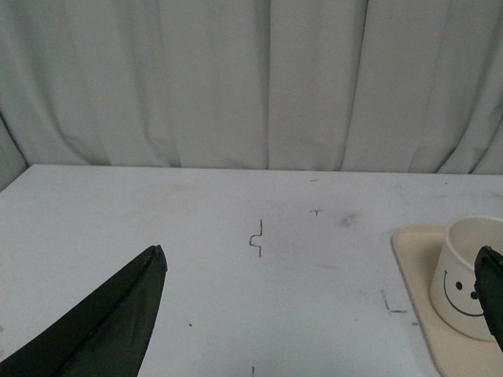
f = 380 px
> What two moves in the plane at right angles to the fingers would put the TCP in line with the mug seen at (459, 287)? Use centimetres. Count right and up as positive.
15.6, -19.5
> For alignment with the plate seen at (412, 267), what lateral step should the arm take? Use centimetres. Use signs: + is right.
14.9
> how far do the fingers have to go forward to get to the plate seen at (412, 267)
Use centimetres.
24.8
